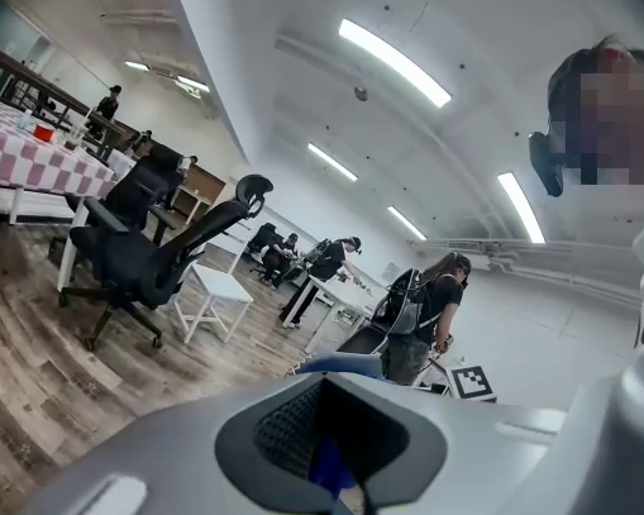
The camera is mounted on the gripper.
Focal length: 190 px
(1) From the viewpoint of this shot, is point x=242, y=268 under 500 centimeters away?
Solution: yes
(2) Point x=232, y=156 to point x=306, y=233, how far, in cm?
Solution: 291.1 centimeters
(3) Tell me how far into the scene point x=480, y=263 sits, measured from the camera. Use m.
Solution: 3.471 meters
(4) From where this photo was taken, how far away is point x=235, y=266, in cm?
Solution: 369.7 centimeters
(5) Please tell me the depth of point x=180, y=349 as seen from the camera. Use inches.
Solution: 37.9 inches
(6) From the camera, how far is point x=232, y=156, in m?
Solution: 4.566 meters
